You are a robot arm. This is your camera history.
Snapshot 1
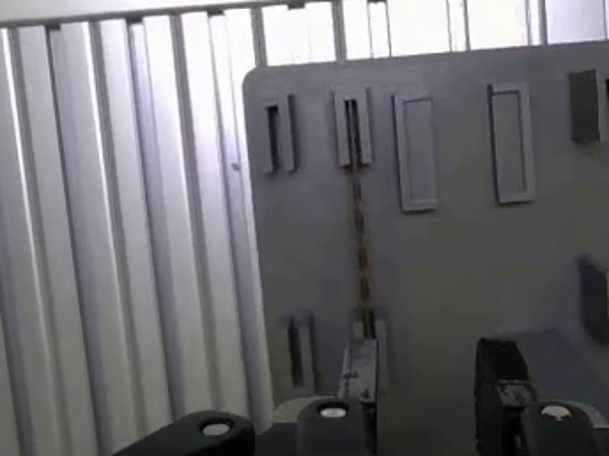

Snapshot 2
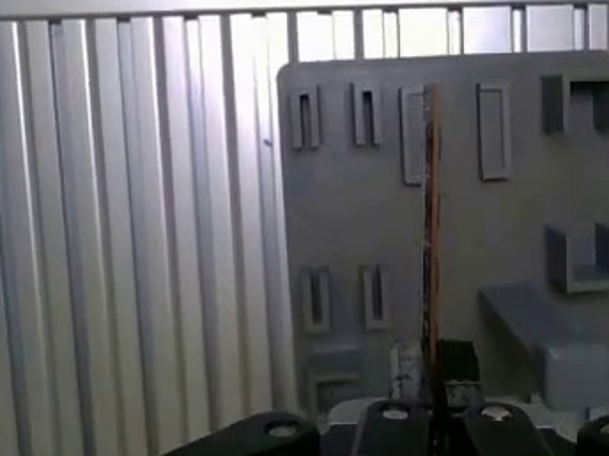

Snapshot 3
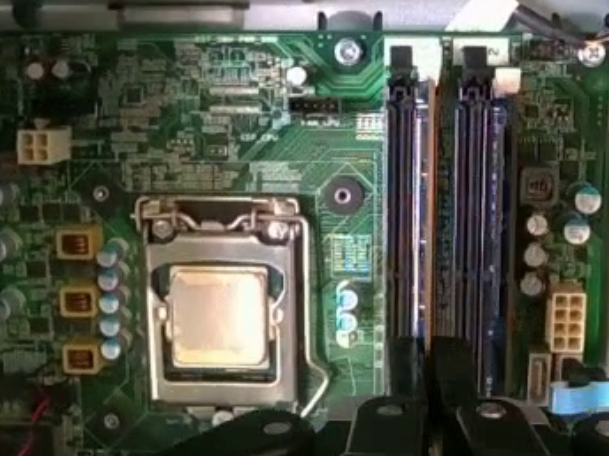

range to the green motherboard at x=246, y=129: 21.3 centimeters
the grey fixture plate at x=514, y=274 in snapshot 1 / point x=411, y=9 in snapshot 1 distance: 14.2 centimeters
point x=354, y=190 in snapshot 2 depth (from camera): 42.2 centimeters
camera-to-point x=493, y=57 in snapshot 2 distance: 40.6 centimeters
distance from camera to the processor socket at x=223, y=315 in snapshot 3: 22.1 centimeters
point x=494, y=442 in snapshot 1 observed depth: 12.8 centimeters
